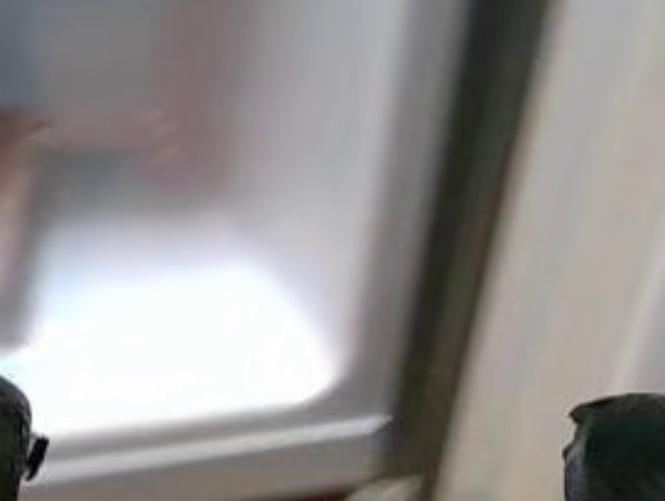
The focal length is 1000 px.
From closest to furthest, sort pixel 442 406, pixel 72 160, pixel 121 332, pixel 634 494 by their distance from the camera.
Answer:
pixel 634 494 < pixel 442 406 < pixel 121 332 < pixel 72 160

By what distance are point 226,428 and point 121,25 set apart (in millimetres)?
196

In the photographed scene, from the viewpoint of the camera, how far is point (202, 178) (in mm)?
370

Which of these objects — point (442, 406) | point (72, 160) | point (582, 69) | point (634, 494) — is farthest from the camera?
point (72, 160)

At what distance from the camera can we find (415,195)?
249mm

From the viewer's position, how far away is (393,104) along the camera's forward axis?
23.8cm

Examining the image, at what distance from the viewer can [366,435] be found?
282mm

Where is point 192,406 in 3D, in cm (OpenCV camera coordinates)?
(-4.1, 4.5, 27.8)

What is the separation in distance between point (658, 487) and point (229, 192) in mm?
276

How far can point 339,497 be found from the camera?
0.291 m

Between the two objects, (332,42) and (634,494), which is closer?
(634,494)

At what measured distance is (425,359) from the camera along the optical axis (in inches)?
9.47

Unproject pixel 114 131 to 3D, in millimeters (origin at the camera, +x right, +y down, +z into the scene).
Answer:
(-92, -49, 410)

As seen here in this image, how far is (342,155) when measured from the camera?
10.14 inches

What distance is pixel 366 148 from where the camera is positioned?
0.812 ft

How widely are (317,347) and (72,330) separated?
80 millimetres

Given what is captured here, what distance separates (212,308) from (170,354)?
0.089 ft

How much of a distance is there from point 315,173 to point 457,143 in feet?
0.213

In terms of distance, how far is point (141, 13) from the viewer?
15.71 inches

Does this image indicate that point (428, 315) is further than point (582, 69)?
Yes

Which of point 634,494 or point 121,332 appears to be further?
point 121,332

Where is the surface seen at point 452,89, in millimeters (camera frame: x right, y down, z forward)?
(25, -34, 217)

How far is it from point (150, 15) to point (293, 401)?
0.626 feet
